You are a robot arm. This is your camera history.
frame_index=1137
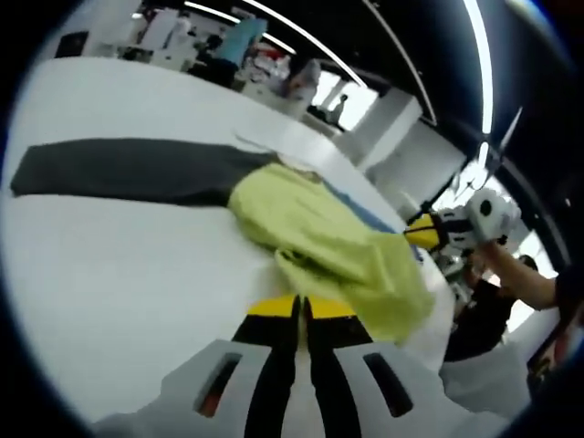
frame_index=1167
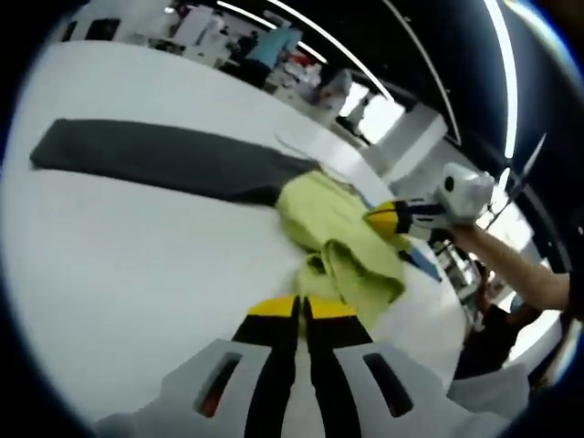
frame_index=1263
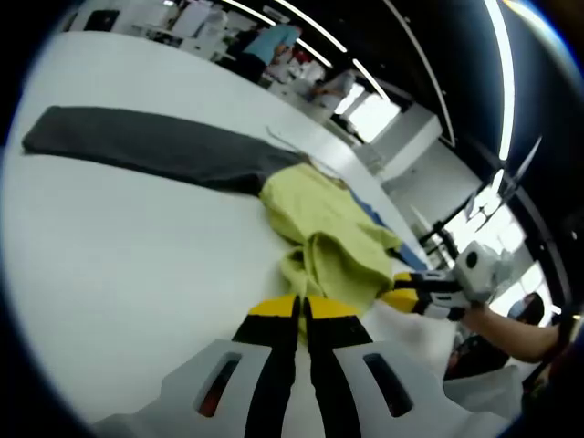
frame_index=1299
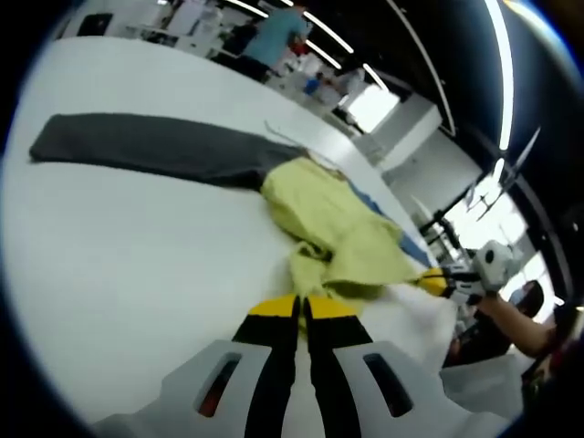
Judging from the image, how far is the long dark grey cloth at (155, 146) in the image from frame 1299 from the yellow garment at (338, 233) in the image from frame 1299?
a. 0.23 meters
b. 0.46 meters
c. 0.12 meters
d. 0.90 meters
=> a. 0.23 meters
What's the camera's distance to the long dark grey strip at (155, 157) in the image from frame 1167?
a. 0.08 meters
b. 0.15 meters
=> b. 0.15 meters
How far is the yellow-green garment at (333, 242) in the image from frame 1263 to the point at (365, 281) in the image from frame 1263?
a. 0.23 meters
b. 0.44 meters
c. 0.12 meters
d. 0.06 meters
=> d. 0.06 meters
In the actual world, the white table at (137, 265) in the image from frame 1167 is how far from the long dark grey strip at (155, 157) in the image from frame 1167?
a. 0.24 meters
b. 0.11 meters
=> b. 0.11 meters
